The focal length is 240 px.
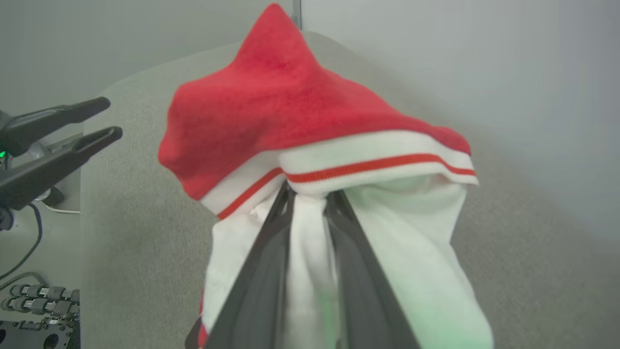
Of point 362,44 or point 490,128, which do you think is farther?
point 362,44

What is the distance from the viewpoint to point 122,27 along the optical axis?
2.242 feet

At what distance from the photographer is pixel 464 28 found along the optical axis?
1.347 feet

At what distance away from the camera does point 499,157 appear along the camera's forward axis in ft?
0.949

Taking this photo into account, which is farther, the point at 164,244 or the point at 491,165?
the point at 491,165

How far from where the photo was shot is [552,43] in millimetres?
318

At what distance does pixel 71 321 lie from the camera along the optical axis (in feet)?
1.083

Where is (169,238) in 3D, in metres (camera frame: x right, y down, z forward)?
(-0.134, 0.064, 0.224)

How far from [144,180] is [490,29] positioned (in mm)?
559

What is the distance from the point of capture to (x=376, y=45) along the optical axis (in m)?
0.598

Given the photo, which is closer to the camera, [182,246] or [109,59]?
[182,246]

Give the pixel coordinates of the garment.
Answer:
(290,116)

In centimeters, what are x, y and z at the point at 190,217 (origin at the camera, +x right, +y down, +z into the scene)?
(-11.8, 4.6, 23.4)

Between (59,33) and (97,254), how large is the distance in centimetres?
71.7

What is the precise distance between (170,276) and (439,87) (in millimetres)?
575

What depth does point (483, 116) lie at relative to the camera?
45.3cm

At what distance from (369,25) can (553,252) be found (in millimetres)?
587

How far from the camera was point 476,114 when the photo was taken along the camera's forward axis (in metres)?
0.462
